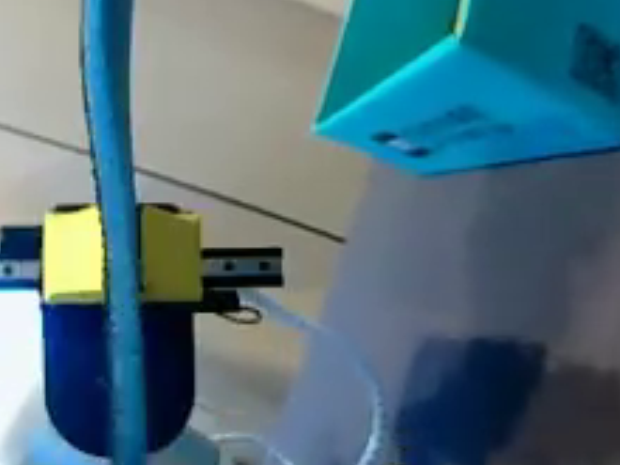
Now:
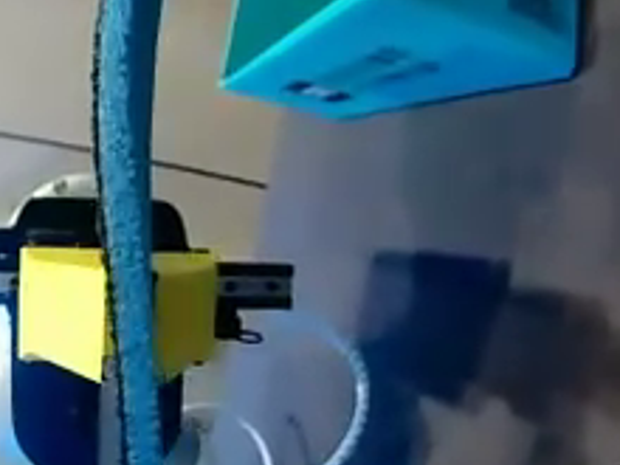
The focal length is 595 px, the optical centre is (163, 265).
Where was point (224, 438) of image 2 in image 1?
out of view
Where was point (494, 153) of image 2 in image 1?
[552, 216]
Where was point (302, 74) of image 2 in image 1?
[388, 126]
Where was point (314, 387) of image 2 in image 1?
[361, 429]
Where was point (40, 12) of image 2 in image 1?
[148, 44]
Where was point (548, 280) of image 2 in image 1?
[585, 336]
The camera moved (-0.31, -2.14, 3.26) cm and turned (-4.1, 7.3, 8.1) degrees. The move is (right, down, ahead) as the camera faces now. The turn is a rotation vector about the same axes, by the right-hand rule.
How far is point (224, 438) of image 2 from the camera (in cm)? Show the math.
Same point in image 1: out of view, so can't triangulate
Depth by eye ≈ 85.7 cm
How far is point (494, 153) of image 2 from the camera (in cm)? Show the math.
Same point in image 1: (552, 216)
Lens distortion: too large to triangulate
Depth by eye ≈ 35.5 cm
